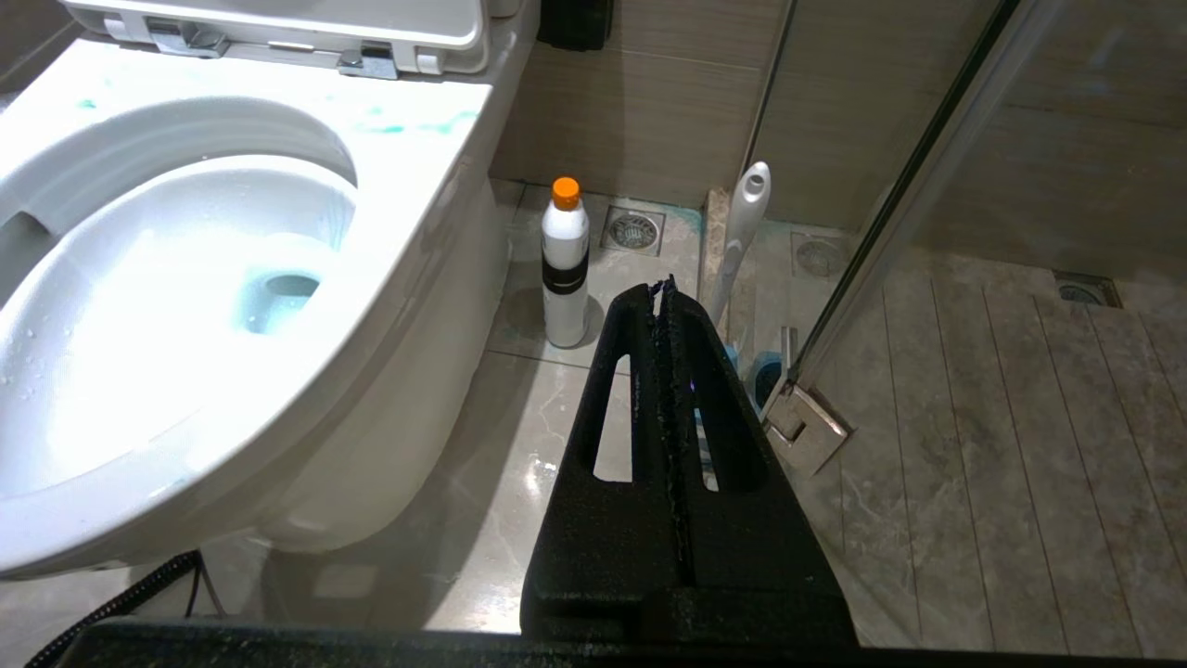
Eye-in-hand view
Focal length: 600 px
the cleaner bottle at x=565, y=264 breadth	2 in
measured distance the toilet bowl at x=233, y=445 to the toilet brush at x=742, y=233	16 in
